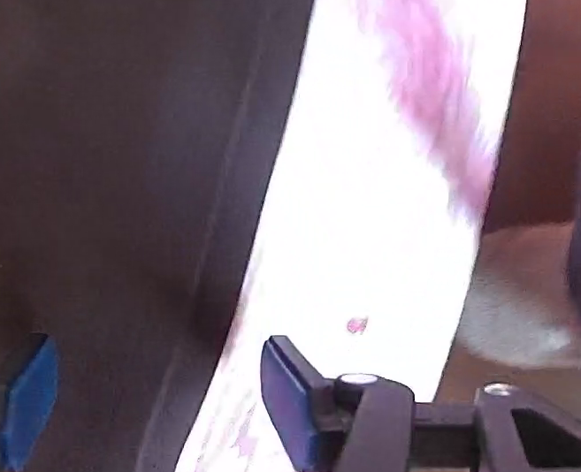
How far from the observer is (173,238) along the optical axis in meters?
0.18

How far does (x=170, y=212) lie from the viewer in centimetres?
18.0

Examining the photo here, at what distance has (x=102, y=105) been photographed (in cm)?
18.7

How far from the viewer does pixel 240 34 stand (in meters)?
0.18

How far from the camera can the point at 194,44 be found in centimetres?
18.3

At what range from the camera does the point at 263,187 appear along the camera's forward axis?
0.18 m

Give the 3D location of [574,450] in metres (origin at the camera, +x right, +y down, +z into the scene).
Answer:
(0.042, 0.030, 0.085)

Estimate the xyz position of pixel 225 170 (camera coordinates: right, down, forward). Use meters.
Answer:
(-0.018, -0.018, 0.180)

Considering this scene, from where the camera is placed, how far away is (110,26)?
0.619ft

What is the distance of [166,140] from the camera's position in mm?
182

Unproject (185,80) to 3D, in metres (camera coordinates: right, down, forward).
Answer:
(-0.029, -0.044, 0.183)

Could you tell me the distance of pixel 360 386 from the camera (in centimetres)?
10.6
